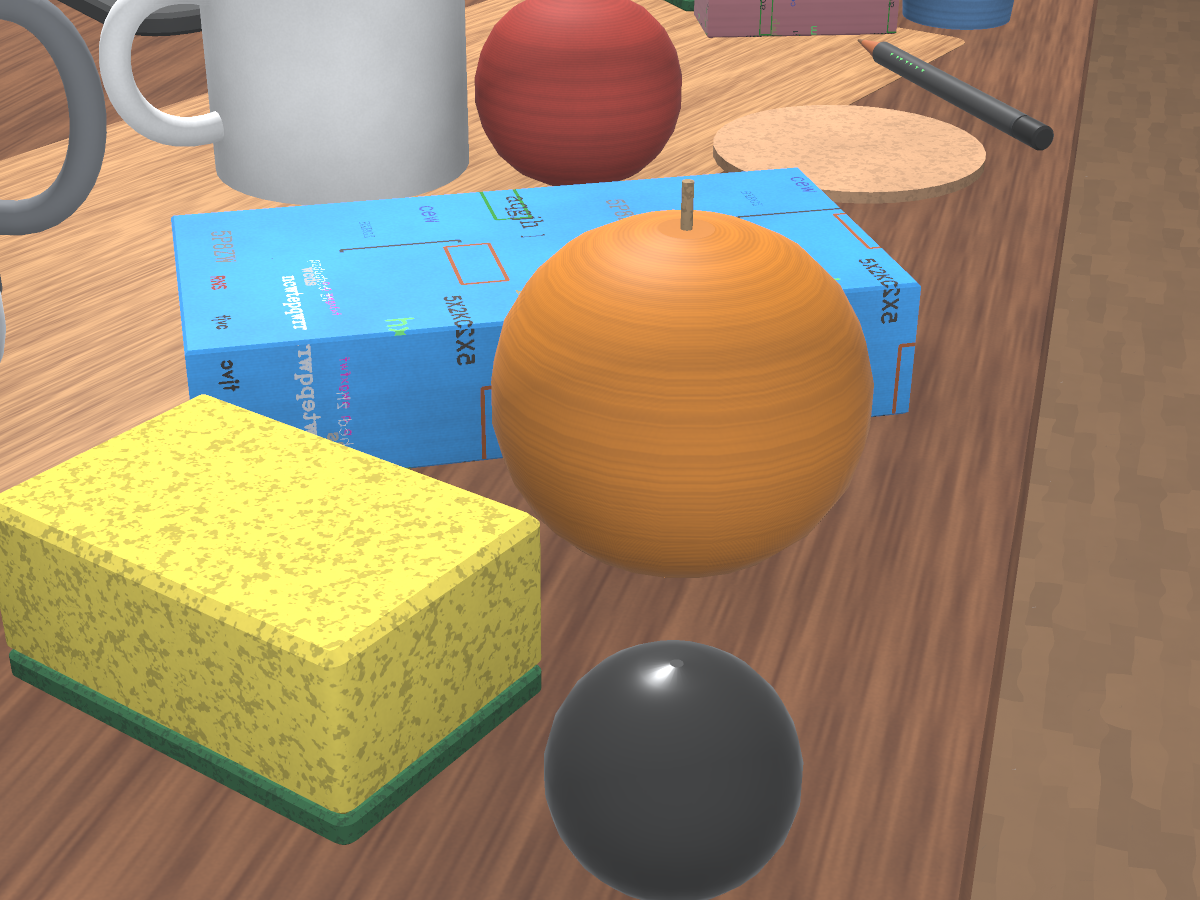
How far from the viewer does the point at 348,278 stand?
434mm

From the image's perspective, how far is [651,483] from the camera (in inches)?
13.52

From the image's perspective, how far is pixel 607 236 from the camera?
362 millimetres

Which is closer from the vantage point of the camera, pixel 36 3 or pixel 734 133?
pixel 36 3

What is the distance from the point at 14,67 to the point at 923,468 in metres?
0.46

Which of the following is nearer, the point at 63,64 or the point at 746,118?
the point at 63,64

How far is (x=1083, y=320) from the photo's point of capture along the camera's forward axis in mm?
1983

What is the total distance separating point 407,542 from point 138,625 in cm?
5.0

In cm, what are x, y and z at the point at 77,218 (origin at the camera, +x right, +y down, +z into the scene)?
(-16.9, -7.5, 57.0)

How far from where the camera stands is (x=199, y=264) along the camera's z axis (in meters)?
0.44

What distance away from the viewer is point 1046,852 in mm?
1200

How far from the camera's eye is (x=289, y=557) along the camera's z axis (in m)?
0.31

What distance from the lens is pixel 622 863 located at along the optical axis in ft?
0.90

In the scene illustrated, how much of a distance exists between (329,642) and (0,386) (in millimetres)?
211

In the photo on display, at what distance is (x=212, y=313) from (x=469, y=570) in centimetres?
13.4

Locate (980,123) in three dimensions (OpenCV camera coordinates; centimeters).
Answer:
(14.4, -12.4, 66.7)

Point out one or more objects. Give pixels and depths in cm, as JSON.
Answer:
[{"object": "coaster", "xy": [855, 151], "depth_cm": 62.3}, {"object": "pen", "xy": [962, 95], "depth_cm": 67.3}]

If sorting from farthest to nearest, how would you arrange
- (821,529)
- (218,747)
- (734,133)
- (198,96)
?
(198,96) → (734,133) → (821,529) → (218,747)
